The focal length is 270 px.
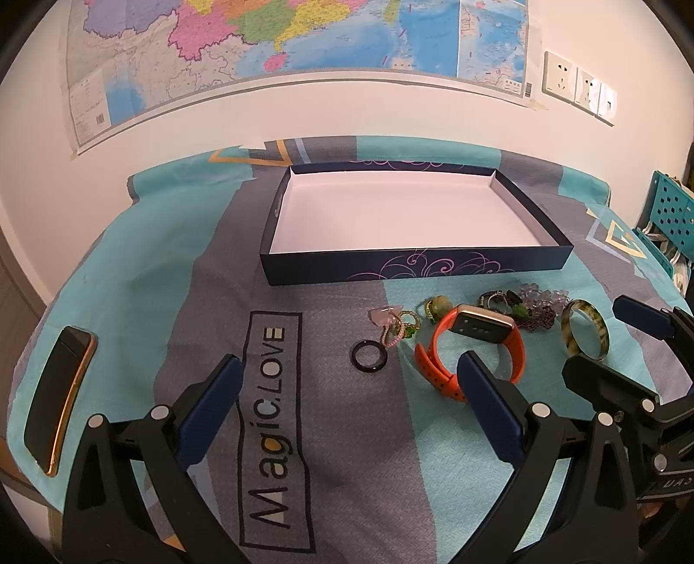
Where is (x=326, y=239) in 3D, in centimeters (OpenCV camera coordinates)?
(-2.1, -3.8, 24.6)

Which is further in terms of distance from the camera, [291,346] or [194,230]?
[194,230]

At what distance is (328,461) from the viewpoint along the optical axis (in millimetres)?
116

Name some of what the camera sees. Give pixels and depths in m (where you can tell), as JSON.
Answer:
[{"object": "black ring", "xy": [369, 357]}, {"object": "tortoiseshell bangle", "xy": [586, 330]}, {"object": "orange watch", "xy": [473, 347]}, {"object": "empty dark blue box", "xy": [304, 271], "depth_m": 0.195}, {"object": "teal perforated basket", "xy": [672, 213]}, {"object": "dark phone", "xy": [57, 391]}]

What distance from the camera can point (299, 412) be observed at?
13.6 cm

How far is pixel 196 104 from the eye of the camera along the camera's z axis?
0.313 metres

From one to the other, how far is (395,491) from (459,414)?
0.058 metres

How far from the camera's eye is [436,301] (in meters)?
0.181

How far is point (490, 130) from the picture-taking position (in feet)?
1.181

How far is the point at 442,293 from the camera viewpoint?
200 mm

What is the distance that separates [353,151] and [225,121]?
21.7 centimetres

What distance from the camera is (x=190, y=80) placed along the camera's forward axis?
0.280m

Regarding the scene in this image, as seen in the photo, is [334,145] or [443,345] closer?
[443,345]

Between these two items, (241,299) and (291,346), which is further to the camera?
(241,299)

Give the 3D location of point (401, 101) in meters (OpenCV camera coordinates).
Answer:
(0.081, -0.274, 0.339)

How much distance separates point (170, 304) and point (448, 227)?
27.7 cm

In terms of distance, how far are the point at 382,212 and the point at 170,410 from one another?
262 millimetres

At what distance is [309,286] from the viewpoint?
0.675ft
